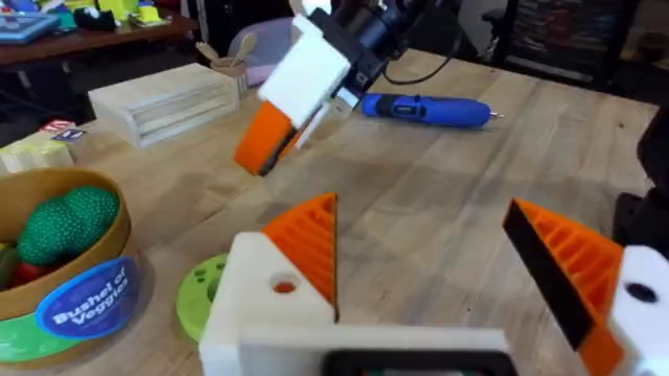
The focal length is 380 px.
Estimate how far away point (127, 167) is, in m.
0.505
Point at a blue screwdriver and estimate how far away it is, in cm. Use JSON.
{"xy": [423, 108], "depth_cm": 61.4}
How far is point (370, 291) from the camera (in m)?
0.355
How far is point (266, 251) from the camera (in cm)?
12.0
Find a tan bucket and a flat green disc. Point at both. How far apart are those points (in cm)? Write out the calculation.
Tan bucket: at (85, 304), depth ≈ 26.1 cm
Flat green disc: at (200, 298), depth ≈ 31.8 cm
Offset across the image ≈ 6.1 cm
Depth offset = 31.8 − 26.1 = 5.7 cm
Straight-line distance = √(offset across the image² + depth offset²) = √(6.1² + 5.7²) = 8.3 cm
